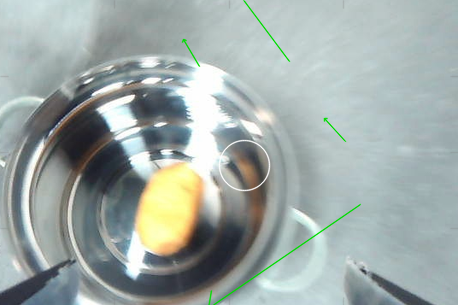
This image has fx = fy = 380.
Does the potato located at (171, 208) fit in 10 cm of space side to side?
Yes.
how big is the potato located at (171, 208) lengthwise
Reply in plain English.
9 cm end to end.
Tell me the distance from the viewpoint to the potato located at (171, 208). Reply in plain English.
Close to 34 cm.
